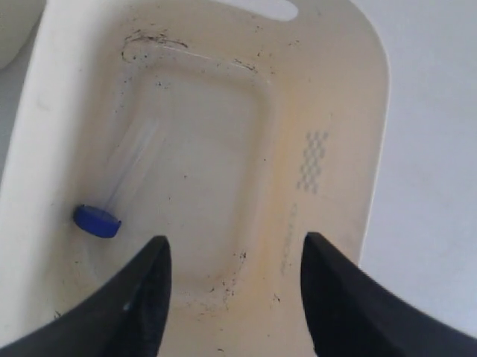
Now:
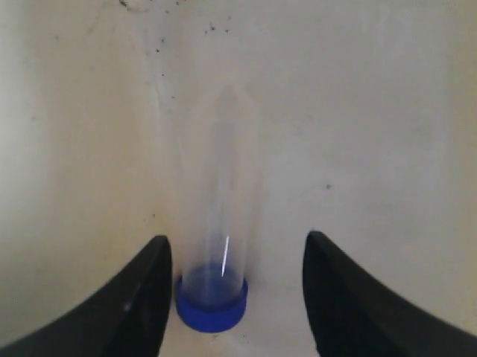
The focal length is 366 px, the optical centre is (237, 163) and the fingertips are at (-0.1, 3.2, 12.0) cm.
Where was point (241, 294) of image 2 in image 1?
[118, 223]
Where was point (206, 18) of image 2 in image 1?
[158, 78]
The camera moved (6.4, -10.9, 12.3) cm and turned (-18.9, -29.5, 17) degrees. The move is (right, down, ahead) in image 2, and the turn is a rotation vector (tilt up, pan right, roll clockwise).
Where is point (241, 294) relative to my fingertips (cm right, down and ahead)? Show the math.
Same point in image 1: (118, 223)
Lens distortion: small
Without the rotation = (118, 223) rotated by (18.9, 29.5, -17) degrees = (314, 103)
Shift in y = 103 - 294 = -191 px
Pixels from centre = 103 - 163 = -60 px
Depth = (focal length * move down - pixels from centre * move ahead) / shift = (366 * (-10.9) - (-60) * 12.3) / (-191) = (-3989.4 - (-738)) / (-191) = -3251.4 / (-191) = 17.0 cm
Right of the camera = (x - centre x) * depth / focal length = (241 - 237) * 17.0 / 366 = 0.2 cm
Down from the camera = (y - centre y) * depth / focal length = (294 - 163) * 17.0 / 366 = 6.1 cm
Offset = (right, down, depth) - fingertips = (0.2, 6.1, 17.0) - (-0.1, 3.2, 12.0) = (0.3, 2.9, 5.0) cm
Would the fingertips close on that exact spot? no
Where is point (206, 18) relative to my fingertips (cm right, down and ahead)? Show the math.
Same point in image 1: (158, 78)
Lens distortion: small
Without the rotation = (158, 78) rotated by (18.9, 29.5, -17) degrees = (307, -65)
Shift in x = 307 - 206 = 101 px
Pixels from centre = 307 - 237 = 70 px
Depth = (focal length * move right - pixels from centre * move ahead) / shift = (366 * 6.4 - 70 * 12.3) / 101 = (2342.4 - 861) / 101 = 1481.4 / 101 = 14.7 cm
Right of the camera = (x - centre x) * depth / focal length = (206 - 237) * 14.7 / 366 = -1.2 cm
Down from the camera = (y - centre y) * depth / focal length = (18 - 163) * 14.7 / 366 = -5.8 cm
Offset = (right, down, depth) - fingertips = (-1.2, -5.8, 14.7) - (-0.1, 3.2, 12.0) = (-1.1, -9.0, 2.7) cm
Would the fingertips close on that exact spot? no
